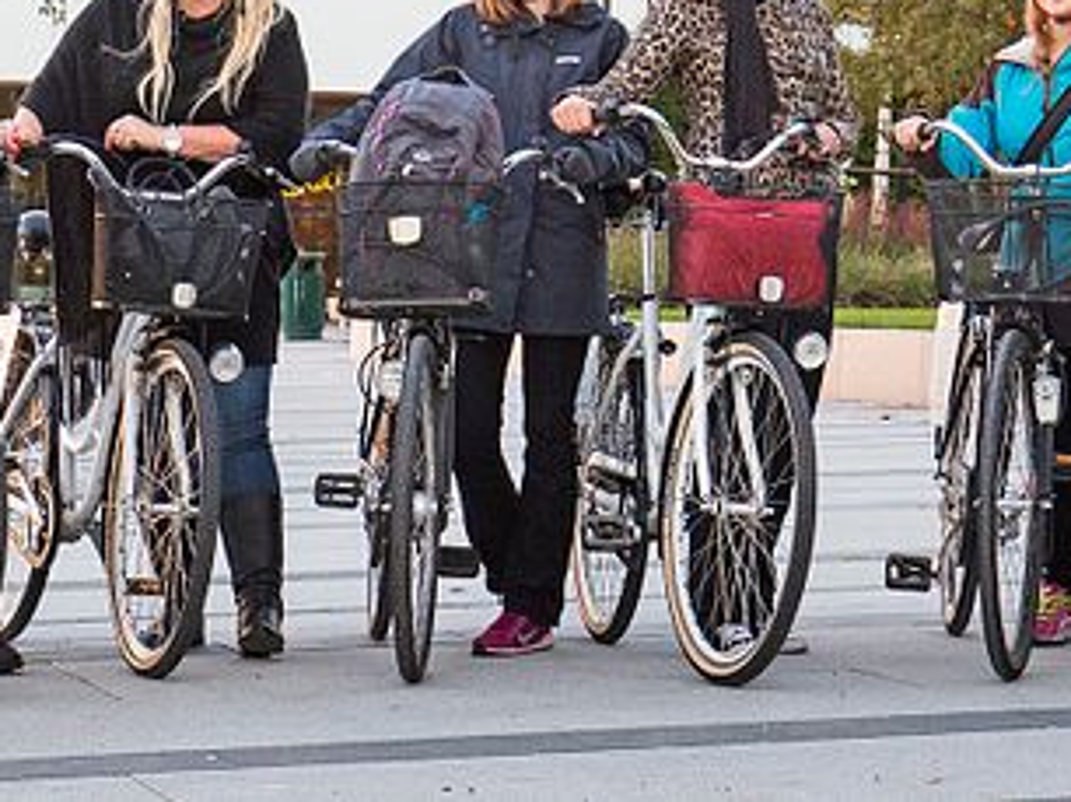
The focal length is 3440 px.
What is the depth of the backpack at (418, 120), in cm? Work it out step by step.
Edge pixels: (355, 144), (504, 144)
Actual span ≈ 35.3 cm
Span in pixels = 504 - 355 = 149 px
Depth = focal length · actual span / span in pixels = 3440 · 35.3 / 149 = 815.0 cm
